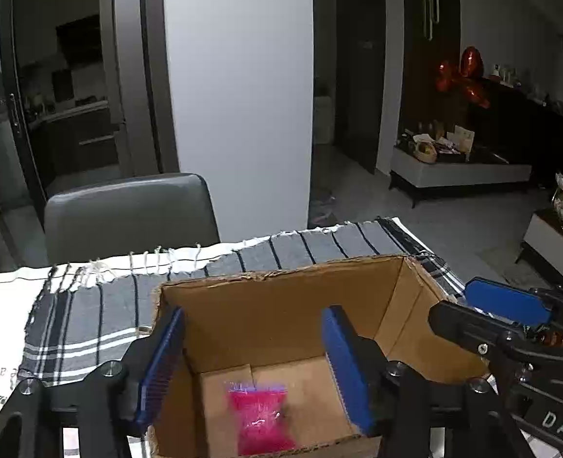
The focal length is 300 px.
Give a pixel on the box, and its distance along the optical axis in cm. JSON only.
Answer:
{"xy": [281, 318], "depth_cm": 27.7}

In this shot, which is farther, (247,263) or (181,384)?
(247,263)

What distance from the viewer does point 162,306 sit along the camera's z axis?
0.220 meters

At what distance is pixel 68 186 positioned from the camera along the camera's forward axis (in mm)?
2438

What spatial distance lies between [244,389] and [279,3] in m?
1.260

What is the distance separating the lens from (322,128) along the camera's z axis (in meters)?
3.333

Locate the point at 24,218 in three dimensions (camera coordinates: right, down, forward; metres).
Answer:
(-1.365, -0.068, 1.156)

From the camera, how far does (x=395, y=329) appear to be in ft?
0.975

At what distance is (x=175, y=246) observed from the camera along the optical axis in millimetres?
553

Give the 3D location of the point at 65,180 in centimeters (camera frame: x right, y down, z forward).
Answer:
(-229.7, -54.5, 256.9)

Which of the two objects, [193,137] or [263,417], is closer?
[263,417]

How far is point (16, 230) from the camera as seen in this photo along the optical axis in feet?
3.836

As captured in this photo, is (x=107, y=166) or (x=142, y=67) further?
(x=107, y=166)

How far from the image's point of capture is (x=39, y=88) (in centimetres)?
231.4

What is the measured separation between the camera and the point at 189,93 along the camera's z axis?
1.056 metres

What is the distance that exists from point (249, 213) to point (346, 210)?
95.6 centimetres

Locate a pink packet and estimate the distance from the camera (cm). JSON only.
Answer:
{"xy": [260, 420], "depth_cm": 25.4}

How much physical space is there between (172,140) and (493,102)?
2.876 meters

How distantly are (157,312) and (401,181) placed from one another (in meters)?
2.487
